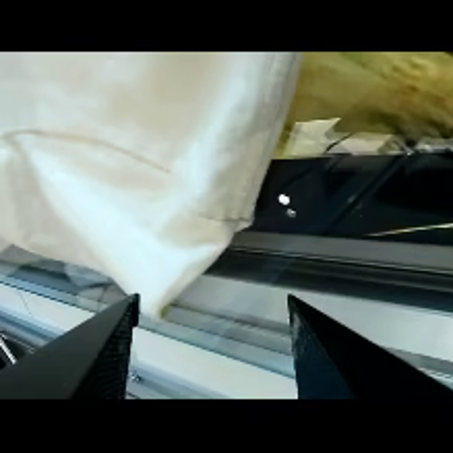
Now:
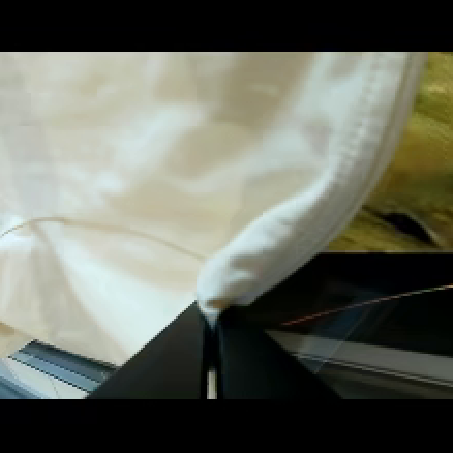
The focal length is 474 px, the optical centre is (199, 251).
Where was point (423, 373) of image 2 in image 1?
[313, 250]
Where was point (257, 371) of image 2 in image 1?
on the gripper
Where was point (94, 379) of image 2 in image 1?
[58, 290]
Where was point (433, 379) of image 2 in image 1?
[319, 254]
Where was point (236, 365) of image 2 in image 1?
on the gripper
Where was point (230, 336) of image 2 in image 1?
on the gripper
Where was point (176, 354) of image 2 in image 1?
on the gripper
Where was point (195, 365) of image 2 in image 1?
on the gripper
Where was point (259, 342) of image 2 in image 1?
on the gripper
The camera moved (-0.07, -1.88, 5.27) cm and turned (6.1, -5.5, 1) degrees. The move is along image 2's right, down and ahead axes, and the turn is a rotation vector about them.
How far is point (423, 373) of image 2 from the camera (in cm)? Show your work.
Match in image 1: (313, 250)
Lens distortion: small
Without the rotation = (313, 250) rotated by (-6.1, 5.5, -1) degrees = (364, 299)
Disparity in y = 299 - 373 = -74 px
Pixels from centre = 299 - 251 = 48 px
Depth = (focal length × move down - pixels from centre × move ahead) / disparity = (474 × (-1.88) - 48 × 5.27) / (-74) = (-891.12 - 252.96) / (-74) = -1144.08 / (-74) = 15.5 cm
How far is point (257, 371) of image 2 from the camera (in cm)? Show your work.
Match in image 1: it moves with the camera, so can't triangulate
Depth ≈ 10.9 cm
